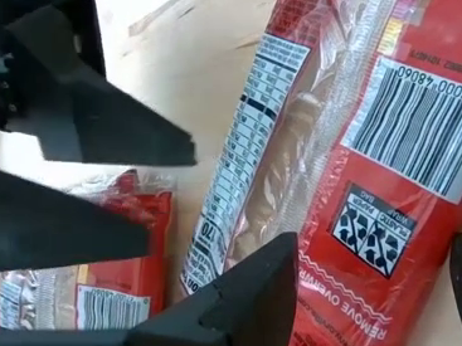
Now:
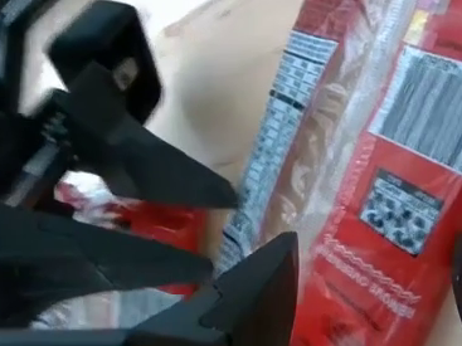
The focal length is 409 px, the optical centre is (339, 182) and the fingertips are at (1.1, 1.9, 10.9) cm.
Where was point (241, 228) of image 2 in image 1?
[211, 238]
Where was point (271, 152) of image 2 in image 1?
[241, 161]
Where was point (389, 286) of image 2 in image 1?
[360, 306]
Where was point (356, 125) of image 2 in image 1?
[329, 137]
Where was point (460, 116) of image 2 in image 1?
[434, 132]
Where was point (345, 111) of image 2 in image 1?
[318, 122]
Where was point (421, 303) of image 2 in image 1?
[392, 325]
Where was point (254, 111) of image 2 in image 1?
[222, 114]
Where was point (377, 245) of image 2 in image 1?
[349, 264]
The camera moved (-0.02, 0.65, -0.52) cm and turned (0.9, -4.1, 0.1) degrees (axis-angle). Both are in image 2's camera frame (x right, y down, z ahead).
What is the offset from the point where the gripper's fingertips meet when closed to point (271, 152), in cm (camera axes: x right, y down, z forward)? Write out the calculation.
Same point in image 1: (241, 161)
Lens distortion: small
Corrected for the turn = (241, 161) rotated by (-0.9, 4.1, -0.1) degrees = (272, 168)
Shift in y = 168 - 152 = 16 px
Pixels from centre = 168 - 182 = -14 px
Depth = (focal length * move down - pixels from centre * move ahead) / shift = (409 * 0.65 - (-14) * (-0.52)) / 16 = (265.85 - 7.28) / 16 = 258.57 / 16 = 16.2 cm
Right of the camera = (x - centre x) * depth / focal length = (271 - 339) * 16.2 / 409 = -2.7 cm
Down from the camera = (y - centre y) * depth / focal length = (152 - 182) * 16.2 / 409 = -1.2 cm
Offset = (right, down, depth) - fingertips = (-2.7, -1.2, 16.2) - (1.1, 1.9, 10.9) = (-3.8, -3.1, 5.3) cm
If I closed now, would that point be between the fingertips? no
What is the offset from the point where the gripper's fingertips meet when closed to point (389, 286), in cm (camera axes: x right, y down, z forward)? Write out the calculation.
Same point in image 1: (360, 306)
Lens distortion: small
Corrected for the turn = (360, 306) rotated by (-0.9, 4.1, -0.1) degrees = (390, 314)
Shift in y = 314 - 286 = 28 px
Pixels from centre = 314 - 182 = 132 px
Depth = (focal length * move down - pixels from centre * move ahead) / shift = (409 * 0.65 - 132 * (-0.52)) / 28 = (265.85 - (-68.64)) / 28 = 334.49 / 28 = 11.9 cm
Right of the camera = (x - centre x) * depth / focal length = (389 - 339) * 11.9 / 409 = 1.5 cm
Down from the camera = (y - centre y) * depth / focal length = (286 - 182) * 11.9 / 409 = 3.0 cm
Offset = (right, down, depth) - fingertips = (1.5, 3.0, 11.9) - (1.1, 1.9, 10.9) = (0.4, 1.1, 1.0) cm
If I closed now, would that point be between the fingertips? maybe
